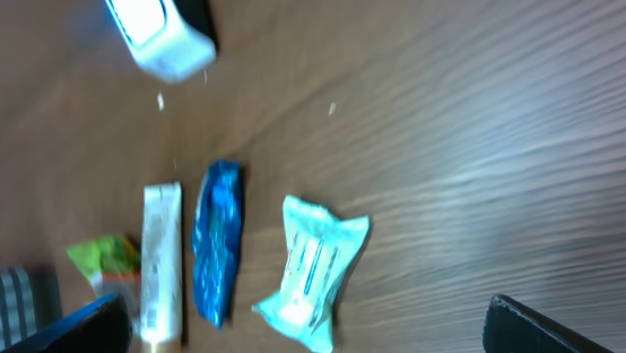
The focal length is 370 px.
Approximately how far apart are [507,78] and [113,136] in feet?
1.75

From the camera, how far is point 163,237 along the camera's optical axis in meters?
0.46

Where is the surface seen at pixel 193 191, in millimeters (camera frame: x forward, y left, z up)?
(462, 151, -19)

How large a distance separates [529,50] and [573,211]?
120 mm

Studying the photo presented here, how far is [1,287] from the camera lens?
58.0 centimetres

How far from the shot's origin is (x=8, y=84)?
67.4cm

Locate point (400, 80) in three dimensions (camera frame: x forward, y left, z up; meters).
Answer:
(0.322, -0.076, 0.084)

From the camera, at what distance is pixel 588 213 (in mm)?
252

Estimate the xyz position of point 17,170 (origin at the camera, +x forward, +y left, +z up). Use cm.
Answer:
(75.3, 62.4, 1.3)

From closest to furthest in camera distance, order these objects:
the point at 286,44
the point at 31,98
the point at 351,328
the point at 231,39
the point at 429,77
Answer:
the point at 429,77
the point at 351,328
the point at 286,44
the point at 231,39
the point at 31,98

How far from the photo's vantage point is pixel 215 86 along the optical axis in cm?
44.2

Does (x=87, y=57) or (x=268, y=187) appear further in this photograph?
(x=87, y=57)

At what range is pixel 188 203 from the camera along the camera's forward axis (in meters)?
0.47

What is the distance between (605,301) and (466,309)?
0.09m

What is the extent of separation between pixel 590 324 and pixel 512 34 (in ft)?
0.70

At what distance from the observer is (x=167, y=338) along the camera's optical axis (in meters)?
0.44

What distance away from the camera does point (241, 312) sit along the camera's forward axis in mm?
418

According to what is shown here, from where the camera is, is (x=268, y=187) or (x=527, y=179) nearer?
(x=527, y=179)

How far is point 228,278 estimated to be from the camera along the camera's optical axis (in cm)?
40.8

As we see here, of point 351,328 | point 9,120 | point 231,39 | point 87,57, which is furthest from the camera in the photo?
point 9,120

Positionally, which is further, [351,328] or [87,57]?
[87,57]

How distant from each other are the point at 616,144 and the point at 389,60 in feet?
0.58

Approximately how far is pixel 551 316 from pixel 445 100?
17.8 cm
